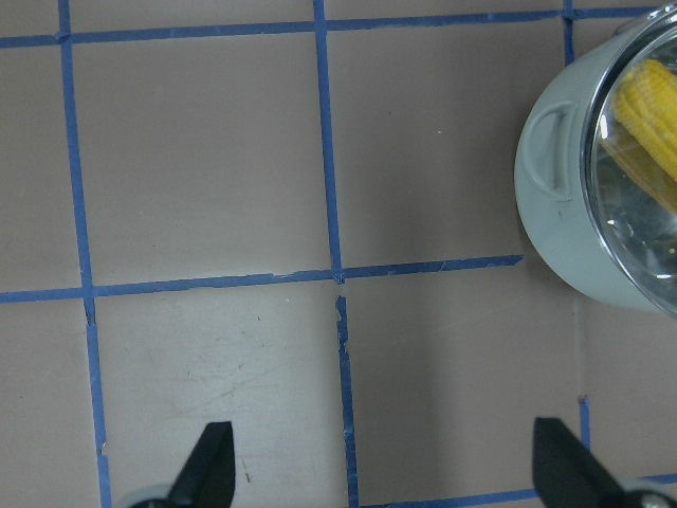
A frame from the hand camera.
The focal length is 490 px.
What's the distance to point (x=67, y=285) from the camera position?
Close to 46.6 centimetres.
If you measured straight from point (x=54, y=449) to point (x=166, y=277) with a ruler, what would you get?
Best guess: 19.8 centimetres.
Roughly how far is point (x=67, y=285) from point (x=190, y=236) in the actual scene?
Estimated: 12.6 centimetres.
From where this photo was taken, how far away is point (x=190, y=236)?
About 47.0 centimetres from the camera.
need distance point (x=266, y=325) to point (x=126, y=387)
It comes to 14.7 centimetres.
